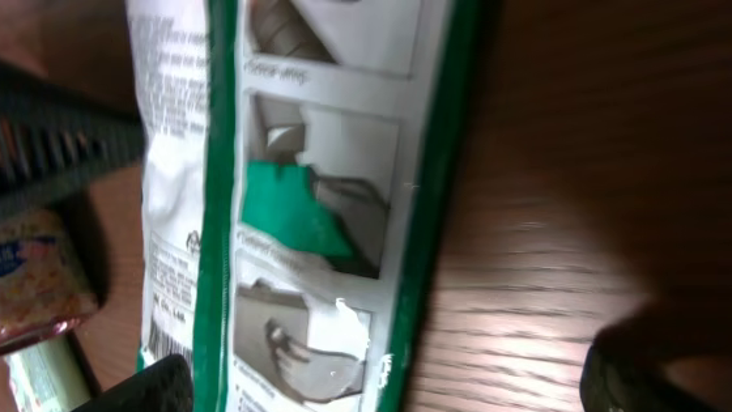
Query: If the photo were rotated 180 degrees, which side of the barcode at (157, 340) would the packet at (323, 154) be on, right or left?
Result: left
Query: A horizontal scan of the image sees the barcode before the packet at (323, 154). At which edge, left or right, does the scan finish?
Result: right
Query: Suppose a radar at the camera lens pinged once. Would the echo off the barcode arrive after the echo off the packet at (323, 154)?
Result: yes
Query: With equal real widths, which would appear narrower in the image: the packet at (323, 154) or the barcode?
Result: the barcode
